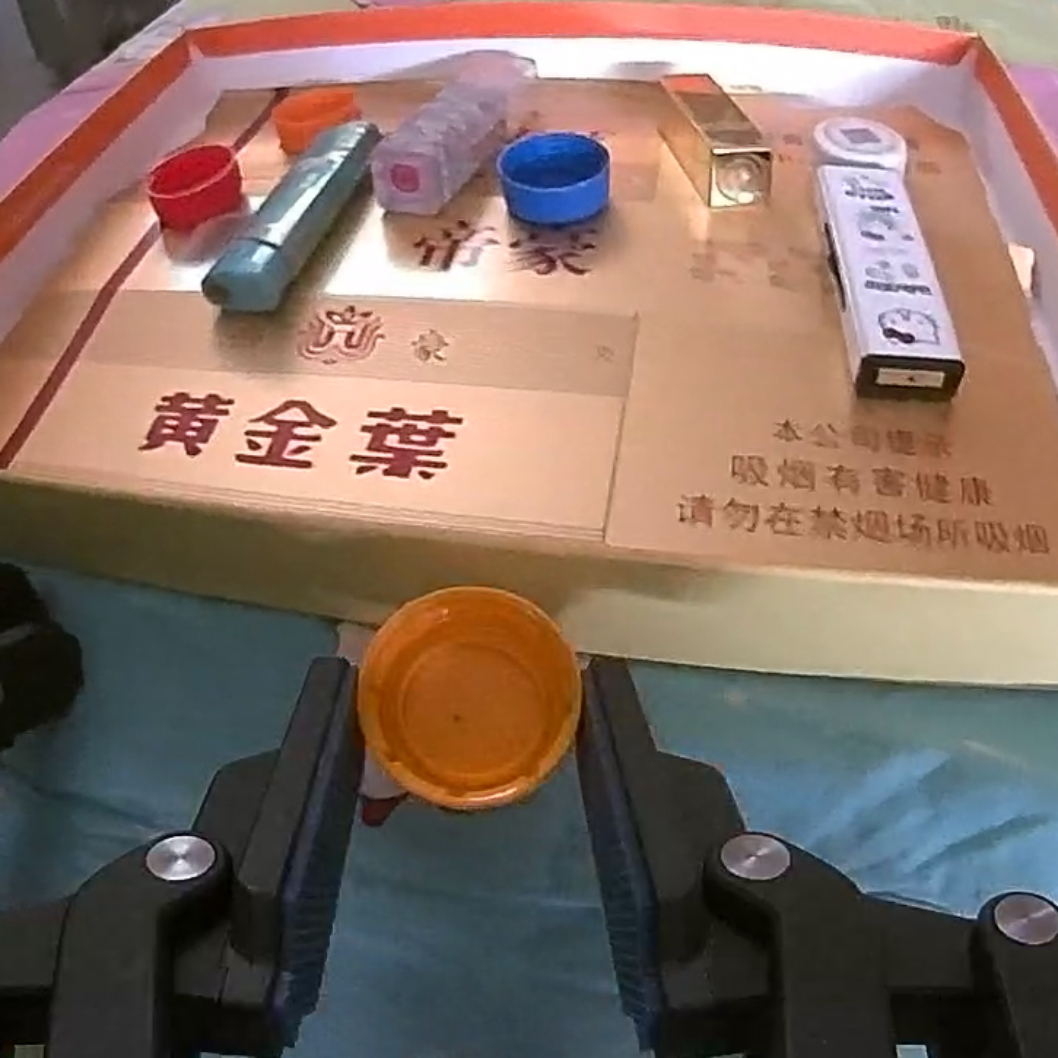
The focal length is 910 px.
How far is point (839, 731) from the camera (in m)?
0.137
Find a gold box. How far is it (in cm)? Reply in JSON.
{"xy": [724, 153], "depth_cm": 22.7}
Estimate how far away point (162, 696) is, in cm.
15.9
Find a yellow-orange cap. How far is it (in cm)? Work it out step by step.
Pixel: (464, 688)
Endpoints: (358, 698), (580, 698)
Size in the image = 580 - 358 = 222 px
True size ~ 2.9 cm
Depth = focal length * true size / size in the image = 910 * 2.9 / 222 = 11.9 cm
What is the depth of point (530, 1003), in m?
0.116
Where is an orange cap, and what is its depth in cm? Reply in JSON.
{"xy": [318, 108], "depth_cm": 29.7}
